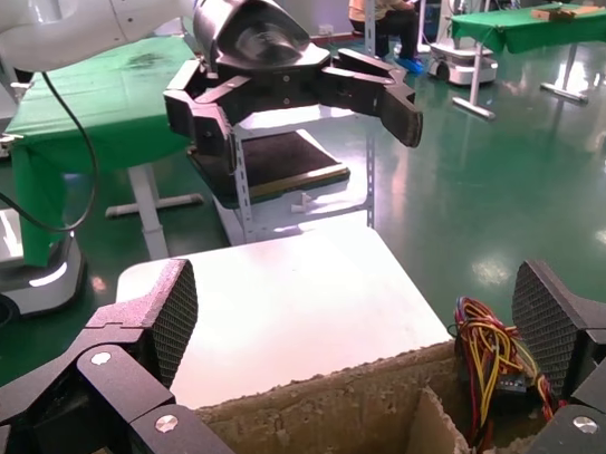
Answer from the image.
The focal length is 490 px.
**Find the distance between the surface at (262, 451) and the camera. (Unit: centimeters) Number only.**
43.2

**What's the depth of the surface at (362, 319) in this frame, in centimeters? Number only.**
90.1

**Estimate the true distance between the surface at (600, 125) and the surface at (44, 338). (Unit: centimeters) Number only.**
369.8

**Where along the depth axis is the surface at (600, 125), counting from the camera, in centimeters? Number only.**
344.2

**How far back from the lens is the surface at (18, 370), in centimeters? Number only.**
172.3

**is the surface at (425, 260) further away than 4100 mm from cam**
nope

